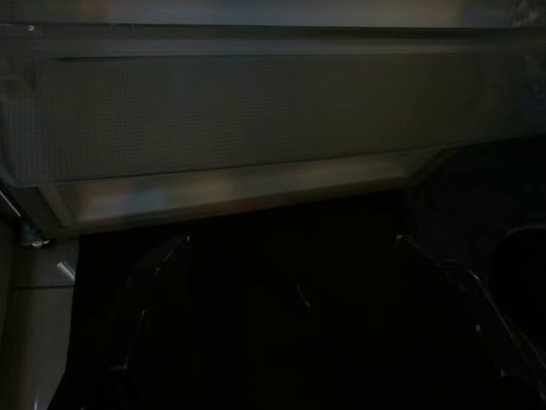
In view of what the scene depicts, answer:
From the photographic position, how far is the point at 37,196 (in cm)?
45.2

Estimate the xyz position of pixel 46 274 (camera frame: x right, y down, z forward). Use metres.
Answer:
(-0.284, 0.087, 0.500)

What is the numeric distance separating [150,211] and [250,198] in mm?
142

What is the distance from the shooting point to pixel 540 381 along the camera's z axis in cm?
6.7

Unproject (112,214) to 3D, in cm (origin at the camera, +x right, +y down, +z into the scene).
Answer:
(-21.5, 1.3, 54.0)

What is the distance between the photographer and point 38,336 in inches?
18.11

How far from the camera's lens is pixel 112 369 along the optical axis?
0.220ft

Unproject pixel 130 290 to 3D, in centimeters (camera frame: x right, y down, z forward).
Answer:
(-2.9, 1.7, 8.1)

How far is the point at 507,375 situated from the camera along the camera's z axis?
2.62 inches

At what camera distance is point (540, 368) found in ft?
0.224

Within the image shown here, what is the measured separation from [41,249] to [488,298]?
1.823ft

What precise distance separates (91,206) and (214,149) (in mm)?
288

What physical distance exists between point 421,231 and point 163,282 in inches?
23.75

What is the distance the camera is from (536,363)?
0.069 meters

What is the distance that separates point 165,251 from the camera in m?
0.099

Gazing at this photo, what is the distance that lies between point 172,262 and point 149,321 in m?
0.022

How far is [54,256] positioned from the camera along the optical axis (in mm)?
516
